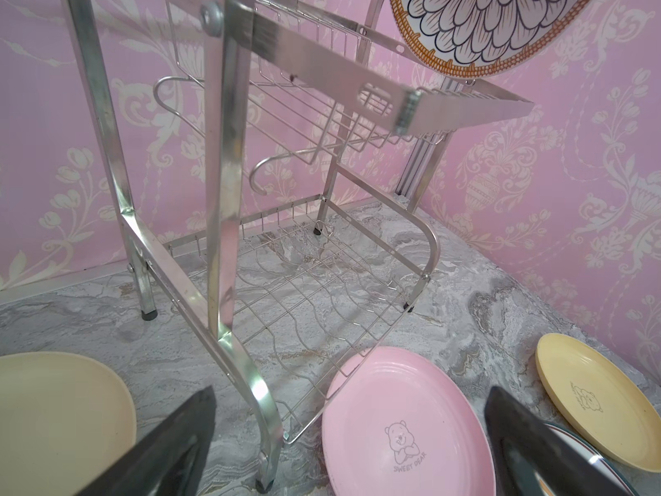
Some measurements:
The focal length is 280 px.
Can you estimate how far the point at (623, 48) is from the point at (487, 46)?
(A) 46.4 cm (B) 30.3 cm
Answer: (A) 46.4 cm
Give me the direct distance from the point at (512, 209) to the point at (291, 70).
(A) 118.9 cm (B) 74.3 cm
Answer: (B) 74.3 cm
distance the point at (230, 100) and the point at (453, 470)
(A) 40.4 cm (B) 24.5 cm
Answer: (A) 40.4 cm
